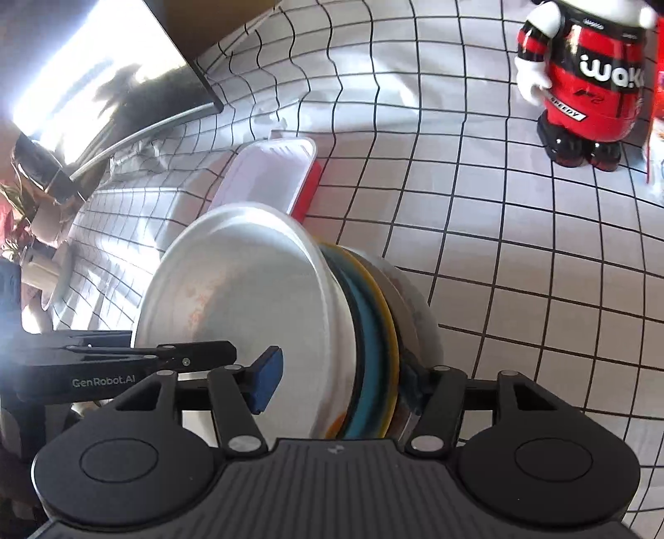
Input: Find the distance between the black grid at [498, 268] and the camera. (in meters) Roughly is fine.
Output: 0.22m
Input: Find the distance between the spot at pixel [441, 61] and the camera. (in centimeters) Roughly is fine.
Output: 24cm
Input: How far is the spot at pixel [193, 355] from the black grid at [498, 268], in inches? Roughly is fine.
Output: 9in
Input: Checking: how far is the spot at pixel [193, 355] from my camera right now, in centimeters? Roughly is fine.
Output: 15cm
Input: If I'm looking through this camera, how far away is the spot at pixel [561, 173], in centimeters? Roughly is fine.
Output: 22cm
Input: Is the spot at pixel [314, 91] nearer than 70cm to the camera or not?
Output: Yes
